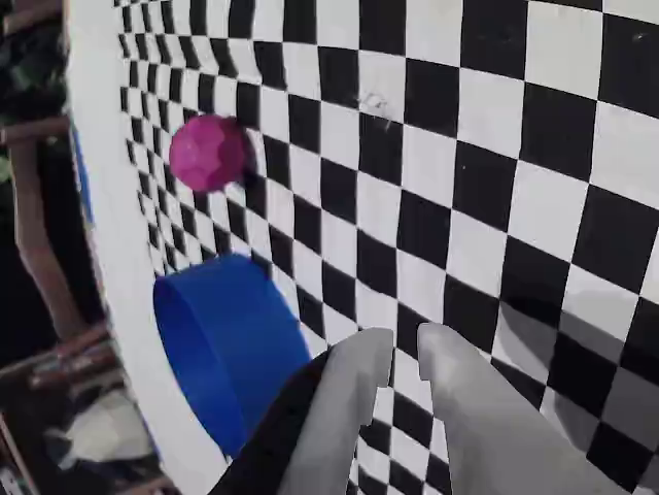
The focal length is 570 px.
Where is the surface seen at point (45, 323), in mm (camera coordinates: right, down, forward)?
(-728, 178, 1056)

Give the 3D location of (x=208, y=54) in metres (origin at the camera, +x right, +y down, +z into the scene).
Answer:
(-0.074, -0.087, 0.238)

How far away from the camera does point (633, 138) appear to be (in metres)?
0.108

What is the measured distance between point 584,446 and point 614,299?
48mm

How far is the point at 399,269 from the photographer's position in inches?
7.12

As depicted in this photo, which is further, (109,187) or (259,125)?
(109,187)

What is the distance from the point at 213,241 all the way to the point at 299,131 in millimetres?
118

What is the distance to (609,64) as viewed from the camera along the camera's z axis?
0.106m

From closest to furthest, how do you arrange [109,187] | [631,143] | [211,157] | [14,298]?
1. [631,143]
2. [211,157]
3. [109,187]
4. [14,298]

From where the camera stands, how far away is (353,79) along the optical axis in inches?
6.71

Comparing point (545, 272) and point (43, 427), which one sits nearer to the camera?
point (545, 272)

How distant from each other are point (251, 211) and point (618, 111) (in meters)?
0.178

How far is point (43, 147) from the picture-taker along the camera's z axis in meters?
0.809

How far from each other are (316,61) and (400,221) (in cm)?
6.1

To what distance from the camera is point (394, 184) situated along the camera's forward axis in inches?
6.71

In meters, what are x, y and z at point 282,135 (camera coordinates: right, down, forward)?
(-0.033, -0.041, 0.211)

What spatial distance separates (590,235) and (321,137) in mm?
102

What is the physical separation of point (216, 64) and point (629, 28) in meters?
0.190

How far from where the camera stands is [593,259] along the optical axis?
0.125 m

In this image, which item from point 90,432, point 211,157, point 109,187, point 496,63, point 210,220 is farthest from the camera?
point 90,432

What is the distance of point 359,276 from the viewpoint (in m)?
0.199

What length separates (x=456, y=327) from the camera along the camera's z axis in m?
0.168

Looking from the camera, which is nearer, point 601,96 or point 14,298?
point 601,96
